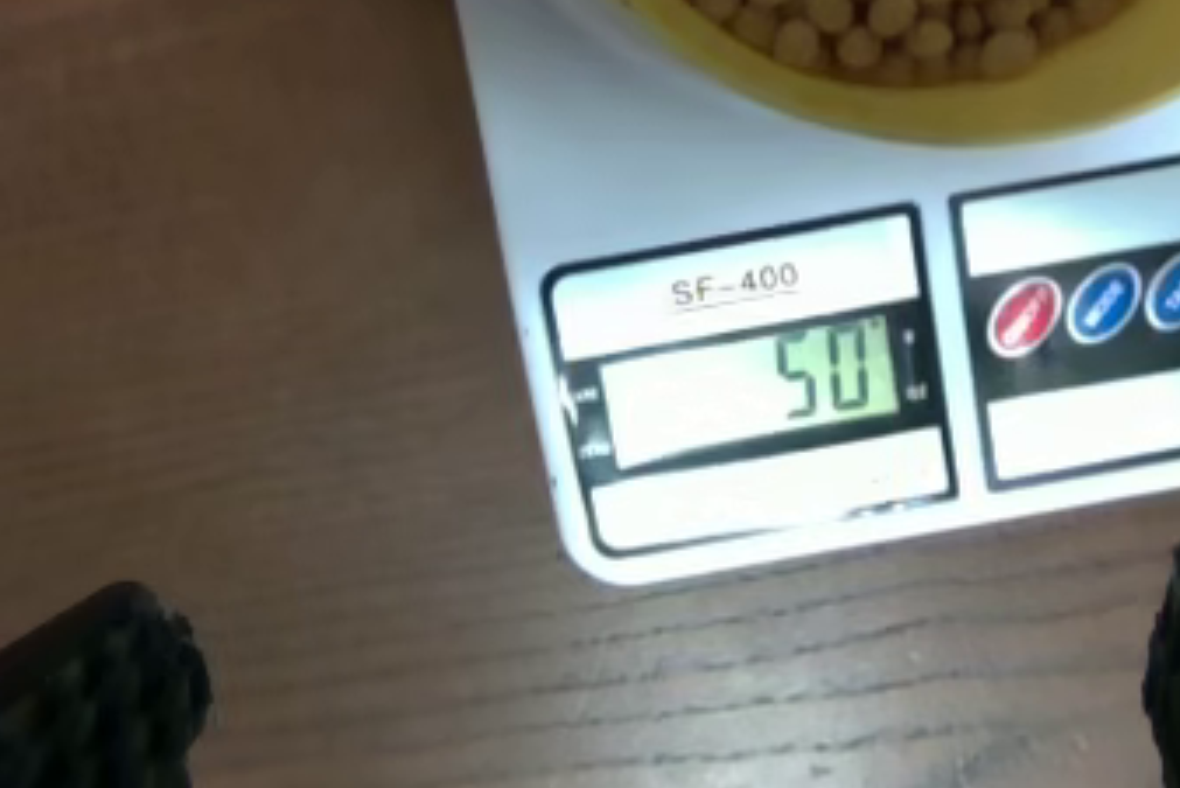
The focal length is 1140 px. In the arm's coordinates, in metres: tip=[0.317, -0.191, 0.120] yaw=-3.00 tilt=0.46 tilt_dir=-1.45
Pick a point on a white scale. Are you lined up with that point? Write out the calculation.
White scale: pixel (877, 341)
Spot straight below the gripper: (656, 434)
Error right in the picture ≈ 0.039 m
Error up in the picture ≈ 0.018 m
Picture right, in the arm's axes = (cos(yaw), sin(yaw)) = (cos(-3.00), sin(-3.00)) = (-0.990, -0.141)
Picture up, in the arm's axes = (-sin(yaw), cos(yaw)) = (0.141, -0.990)
Move = error right · picture right + error up · picture up = 0.039 · (-0.990, -0.141) + 0.018 · (0.141, -0.990) = (-0.036, -0.023) m
New position = tip + move = (0.317, -0.191) + (-0.036, -0.023) = (0.281, -0.214) m
Distance to move = √((-0.036)² + (-0.023)²) = 0.043 m
Lined up (within 0.02 m)? 0.043 ≥ 0.02, so no
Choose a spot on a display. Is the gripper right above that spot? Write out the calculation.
Display: pixel (775, 383)
Spot straight below the gripper: (656, 434)
Error right in the picture ≈ 0.021 m
Error up in the picture ≈ 0.010 m
Picture right, in the arm's axes = (cos(yaw), sin(yaw)) = (cos(-3.00), sin(-3.00)) = (-0.990, -0.141)
Picture up, in the arm's axes = (-sin(yaw), cos(yaw)) = (0.141, -0.990)
Move = error right · picture right + error up · picture up = 0.021 · (-0.990, -0.141) + 0.010 · (0.141, -0.990) = (-0.019, -0.013) m
New position = tip + move = (0.317, -0.191) + (-0.019, -0.013) = (0.298, -0.204) m
Distance to move = √((-0.019)² + (-0.013)²) = 0.023 m
Lined up (within 0.02 m)? 0.023 ≥ 0.02, so no
